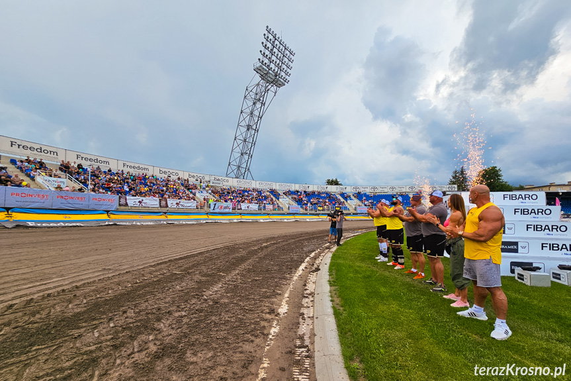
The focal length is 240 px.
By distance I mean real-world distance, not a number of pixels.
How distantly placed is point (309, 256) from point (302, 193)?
4644cm

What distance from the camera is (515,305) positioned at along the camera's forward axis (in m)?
4.20

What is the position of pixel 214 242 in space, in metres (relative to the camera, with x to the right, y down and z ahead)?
(-3.38, 2.50, 11.27)

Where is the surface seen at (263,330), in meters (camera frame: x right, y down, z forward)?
(-0.33, 2.10, 3.54)

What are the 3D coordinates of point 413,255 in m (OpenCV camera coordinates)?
(3.58, 1.81, 6.58)

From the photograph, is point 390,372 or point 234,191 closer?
point 390,372

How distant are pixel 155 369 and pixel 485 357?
12.1 feet

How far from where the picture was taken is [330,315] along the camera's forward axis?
3.96m

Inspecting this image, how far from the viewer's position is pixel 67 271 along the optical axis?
5852mm

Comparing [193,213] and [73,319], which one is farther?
[193,213]

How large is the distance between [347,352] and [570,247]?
8.24 meters

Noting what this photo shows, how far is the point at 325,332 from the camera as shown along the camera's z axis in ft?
11.3

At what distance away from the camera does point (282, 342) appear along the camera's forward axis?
3240 millimetres

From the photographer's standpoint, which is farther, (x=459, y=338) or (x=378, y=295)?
(x=378, y=295)

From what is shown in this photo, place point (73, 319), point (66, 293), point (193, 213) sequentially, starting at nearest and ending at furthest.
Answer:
point (73, 319)
point (66, 293)
point (193, 213)

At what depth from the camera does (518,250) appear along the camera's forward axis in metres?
7.02

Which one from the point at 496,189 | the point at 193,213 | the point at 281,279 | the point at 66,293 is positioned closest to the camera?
the point at 66,293

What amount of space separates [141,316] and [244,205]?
3055 centimetres

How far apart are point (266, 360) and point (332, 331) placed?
3.60 feet

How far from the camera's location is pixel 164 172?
36156 millimetres

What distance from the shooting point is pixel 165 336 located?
3260 mm

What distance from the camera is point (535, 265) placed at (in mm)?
6703

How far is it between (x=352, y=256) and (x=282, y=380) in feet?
23.5
